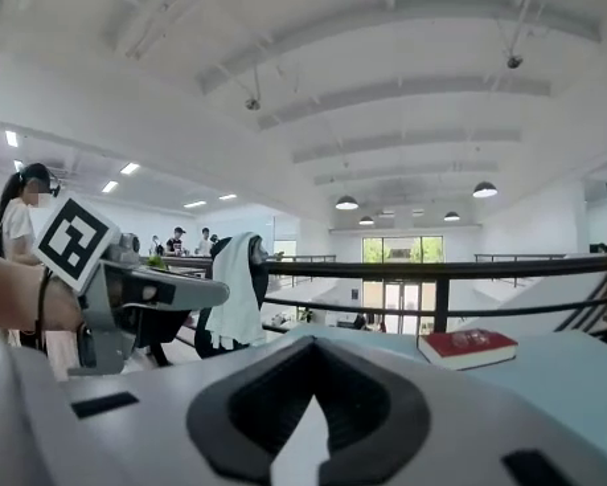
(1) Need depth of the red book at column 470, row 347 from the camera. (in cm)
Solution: Maybe 40.8 cm.
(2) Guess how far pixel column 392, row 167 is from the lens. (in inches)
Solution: Estimated at 189.8 in.
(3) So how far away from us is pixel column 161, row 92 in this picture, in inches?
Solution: It's 85.8 in away.
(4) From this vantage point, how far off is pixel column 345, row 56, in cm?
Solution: 214.2 cm from the camera.
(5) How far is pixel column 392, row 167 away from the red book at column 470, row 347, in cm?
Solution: Looks like 533.5 cm.
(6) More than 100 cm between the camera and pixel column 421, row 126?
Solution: yes
